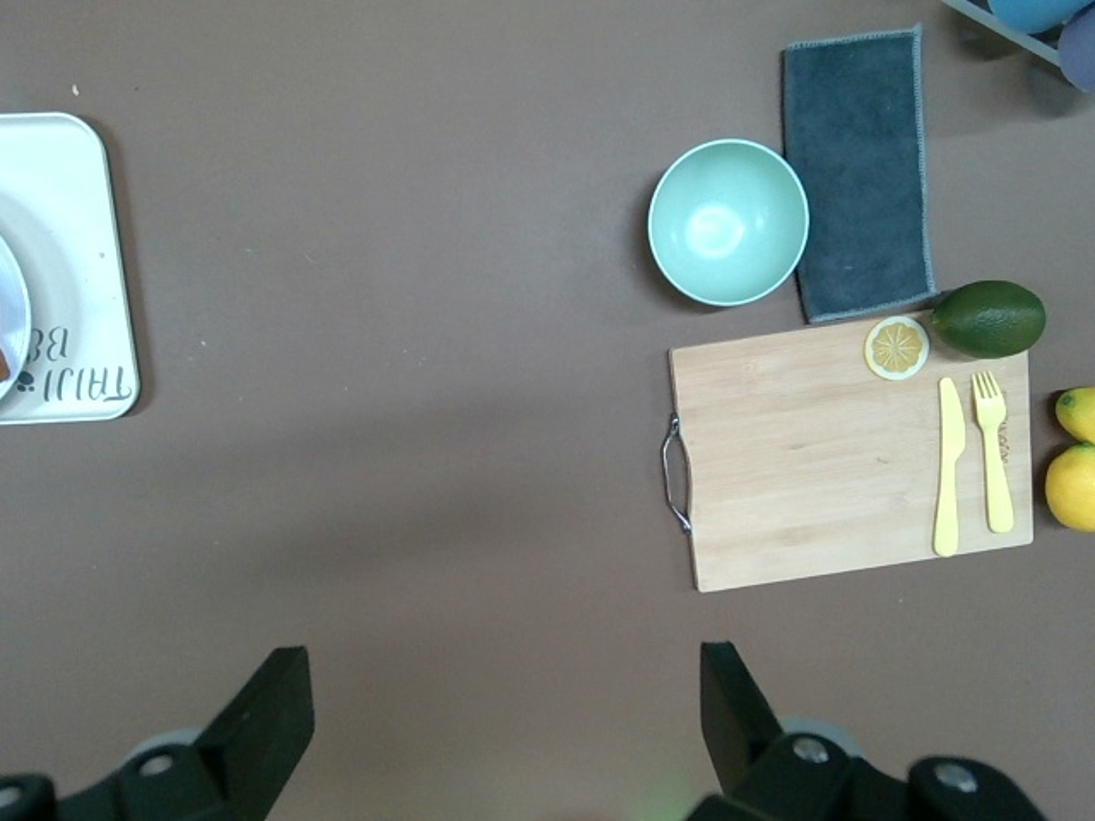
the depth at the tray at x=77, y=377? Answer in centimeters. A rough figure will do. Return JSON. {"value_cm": 60}
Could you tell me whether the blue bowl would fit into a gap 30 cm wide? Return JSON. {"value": true}
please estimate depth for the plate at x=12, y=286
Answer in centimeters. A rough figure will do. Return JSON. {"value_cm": 58}
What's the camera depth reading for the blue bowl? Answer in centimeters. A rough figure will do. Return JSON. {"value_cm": 58}
